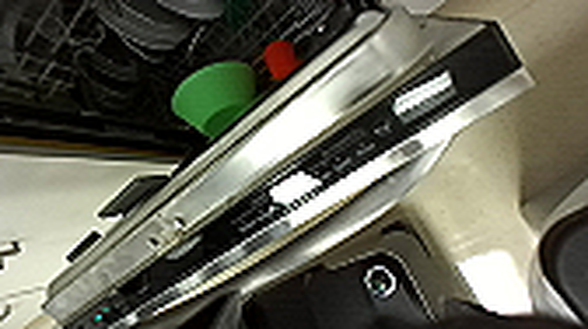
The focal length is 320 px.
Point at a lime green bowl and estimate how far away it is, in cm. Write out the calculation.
Position in the image: (211, 99)
Endpoints: (189, 121), (246, 64)
Span in the image = √((246 − 189)² + (121 − 64)²) = 81 px
Actual span ≈ 17.0 cm
Distance = focal length × actual span / span in the image = 320 × 17.0 / 81 = 67.2 cm
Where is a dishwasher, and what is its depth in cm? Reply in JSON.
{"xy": [264, 204], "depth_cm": 27.1}
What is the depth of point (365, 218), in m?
0.291
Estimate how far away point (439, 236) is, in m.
0.812
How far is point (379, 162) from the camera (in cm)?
23.5
